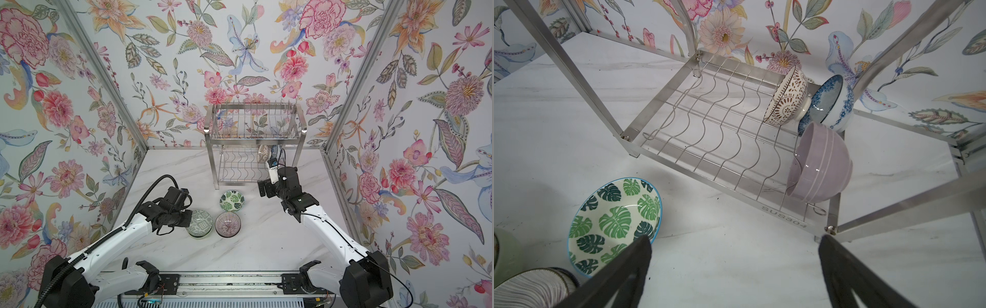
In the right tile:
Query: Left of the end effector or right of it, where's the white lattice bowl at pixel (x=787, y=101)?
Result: Right.
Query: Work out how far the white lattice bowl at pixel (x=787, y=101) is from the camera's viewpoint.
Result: ~11.6 in.
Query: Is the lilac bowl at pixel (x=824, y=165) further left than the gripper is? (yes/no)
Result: No.
